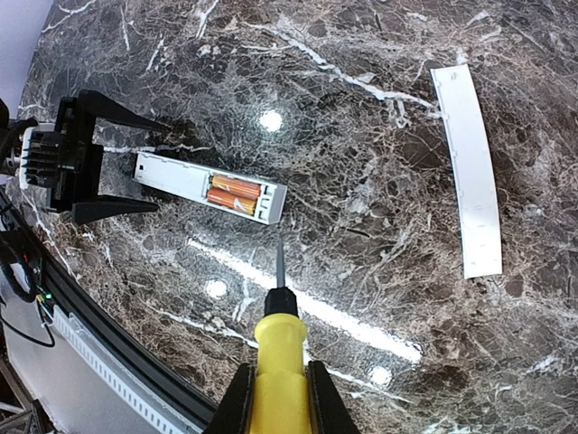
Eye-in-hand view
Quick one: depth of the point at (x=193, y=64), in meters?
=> about 0.266 meters
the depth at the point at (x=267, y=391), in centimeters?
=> about 7.3 centimeters
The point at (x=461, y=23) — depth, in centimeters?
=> about 17.4 centimeters
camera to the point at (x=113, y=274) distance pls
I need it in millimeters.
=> about 332 millimeters
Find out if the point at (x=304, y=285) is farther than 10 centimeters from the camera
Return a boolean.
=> true
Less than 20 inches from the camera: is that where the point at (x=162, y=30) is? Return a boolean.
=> true
